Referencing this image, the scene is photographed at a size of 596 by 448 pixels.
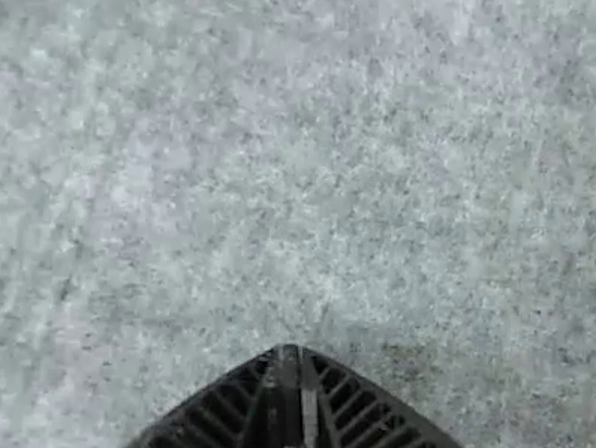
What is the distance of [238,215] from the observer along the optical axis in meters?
0.159

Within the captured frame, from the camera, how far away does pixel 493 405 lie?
0.500ft

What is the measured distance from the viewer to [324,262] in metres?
0.157

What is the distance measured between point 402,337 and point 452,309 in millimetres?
14

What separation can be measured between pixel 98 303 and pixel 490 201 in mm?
94

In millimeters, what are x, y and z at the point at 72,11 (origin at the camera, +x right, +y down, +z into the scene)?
(-53, -50, 166)

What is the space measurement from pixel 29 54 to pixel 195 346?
0.258 feet

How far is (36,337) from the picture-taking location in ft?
0.516

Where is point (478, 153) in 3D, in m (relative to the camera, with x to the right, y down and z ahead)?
(0.042, -0.017, 0.159)

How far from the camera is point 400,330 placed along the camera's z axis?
0.155 meters

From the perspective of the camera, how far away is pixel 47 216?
0.526 ft

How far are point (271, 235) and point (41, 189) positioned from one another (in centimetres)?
5.4

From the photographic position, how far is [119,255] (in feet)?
0.521

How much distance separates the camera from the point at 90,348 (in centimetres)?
15.7

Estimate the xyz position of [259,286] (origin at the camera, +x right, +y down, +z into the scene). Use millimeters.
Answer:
(-9, 15, 157)

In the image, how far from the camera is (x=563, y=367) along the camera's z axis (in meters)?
0.153

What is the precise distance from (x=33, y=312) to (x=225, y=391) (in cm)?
6.4
